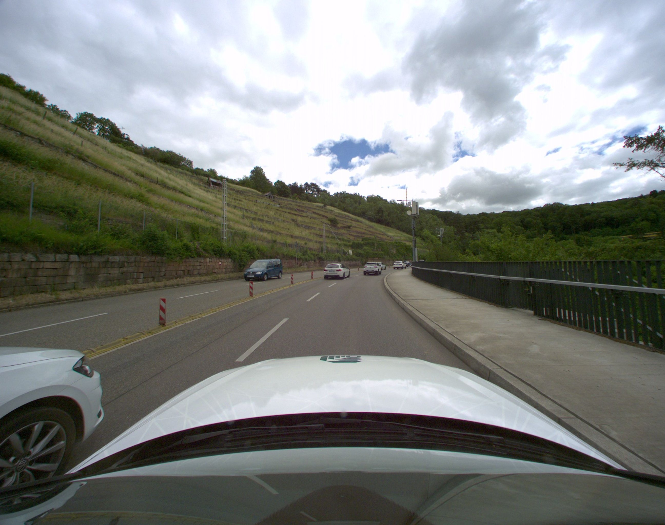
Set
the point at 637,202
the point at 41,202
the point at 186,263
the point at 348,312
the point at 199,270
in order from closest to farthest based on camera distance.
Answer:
1. the point at 348,312
2. the point at 637,202
3. the point at 41,202
4. the point at 186,263
5. the point at 199,270

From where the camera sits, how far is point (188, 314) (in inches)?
297

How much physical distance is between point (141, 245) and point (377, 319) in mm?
14006

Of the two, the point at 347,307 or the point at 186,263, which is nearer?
the point at 347,307

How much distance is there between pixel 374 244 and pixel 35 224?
232 ft

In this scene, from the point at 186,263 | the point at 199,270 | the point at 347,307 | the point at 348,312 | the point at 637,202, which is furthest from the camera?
the point at 199,270

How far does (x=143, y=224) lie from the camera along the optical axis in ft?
48.7

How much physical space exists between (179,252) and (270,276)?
7188 mm

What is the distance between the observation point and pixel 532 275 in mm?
6018

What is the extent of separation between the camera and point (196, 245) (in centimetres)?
1772

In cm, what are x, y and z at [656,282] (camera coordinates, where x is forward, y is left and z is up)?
(361, -464, -30)

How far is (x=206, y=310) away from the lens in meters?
8.20

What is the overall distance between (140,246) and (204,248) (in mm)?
5151

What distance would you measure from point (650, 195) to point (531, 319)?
9326 millimetres

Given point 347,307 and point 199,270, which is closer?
point 347,307

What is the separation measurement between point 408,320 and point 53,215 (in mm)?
15855

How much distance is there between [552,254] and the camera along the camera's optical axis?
10.3 meters

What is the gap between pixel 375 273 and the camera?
28.9 meters

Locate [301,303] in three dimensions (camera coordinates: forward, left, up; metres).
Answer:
(9.42, 1.36, -1.59)

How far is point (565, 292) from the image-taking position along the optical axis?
514 centimetres

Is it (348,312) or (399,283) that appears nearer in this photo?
(348,312)

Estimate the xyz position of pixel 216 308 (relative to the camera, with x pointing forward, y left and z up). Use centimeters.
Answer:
(819, 397, -152)

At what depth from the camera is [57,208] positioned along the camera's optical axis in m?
11.5
